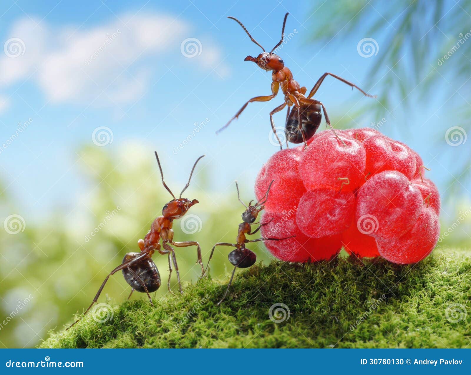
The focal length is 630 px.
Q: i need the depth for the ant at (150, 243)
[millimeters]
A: about 39 millimeters
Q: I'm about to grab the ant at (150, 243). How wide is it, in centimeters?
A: about 0.4 centimeters
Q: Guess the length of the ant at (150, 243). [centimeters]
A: about 1.3 centimeters
